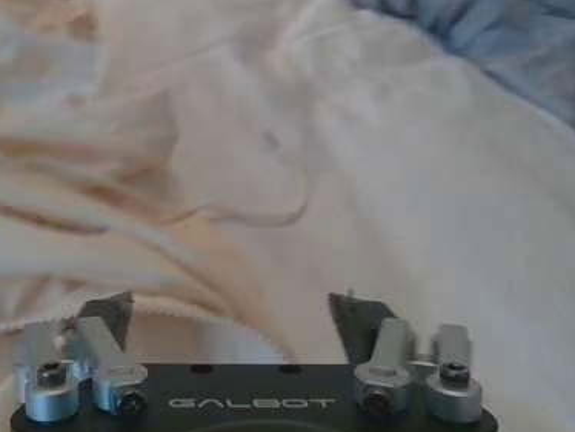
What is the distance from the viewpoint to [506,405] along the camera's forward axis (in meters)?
0.344

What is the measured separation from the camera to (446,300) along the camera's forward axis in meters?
0.399

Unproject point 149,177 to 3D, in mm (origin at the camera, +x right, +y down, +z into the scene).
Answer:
(-85, -24, 364)

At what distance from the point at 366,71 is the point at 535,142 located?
0.201 meters

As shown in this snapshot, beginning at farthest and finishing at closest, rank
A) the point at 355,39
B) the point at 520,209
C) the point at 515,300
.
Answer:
1. the point at 355,39
2. the point at 520,209
3. the point at 515,300

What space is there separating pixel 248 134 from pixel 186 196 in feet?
0.342

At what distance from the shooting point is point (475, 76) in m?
0.809

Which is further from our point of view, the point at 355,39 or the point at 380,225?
the point at 355,39

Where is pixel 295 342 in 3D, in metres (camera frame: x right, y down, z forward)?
(0.003, 0.063, 0.314)

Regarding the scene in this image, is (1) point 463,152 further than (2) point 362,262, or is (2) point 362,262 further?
(1) point 463,152

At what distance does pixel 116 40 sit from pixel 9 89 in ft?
0.436

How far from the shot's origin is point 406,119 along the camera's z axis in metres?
0.586

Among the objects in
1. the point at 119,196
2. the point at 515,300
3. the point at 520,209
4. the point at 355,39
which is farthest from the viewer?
the point at 355,39

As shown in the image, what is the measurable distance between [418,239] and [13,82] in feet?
0.970

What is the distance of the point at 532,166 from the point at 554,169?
0.038m

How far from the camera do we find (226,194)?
39.0 centimetres

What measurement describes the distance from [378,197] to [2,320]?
29.5cm

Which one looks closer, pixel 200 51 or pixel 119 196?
pixel 119 196

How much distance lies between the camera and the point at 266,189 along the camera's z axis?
0.416 meters

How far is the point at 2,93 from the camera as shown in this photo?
358 millimetres

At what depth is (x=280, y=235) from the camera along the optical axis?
15.02 inches

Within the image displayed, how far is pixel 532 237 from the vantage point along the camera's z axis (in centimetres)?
50.6

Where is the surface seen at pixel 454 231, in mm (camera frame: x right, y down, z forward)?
(121, 10, 467)
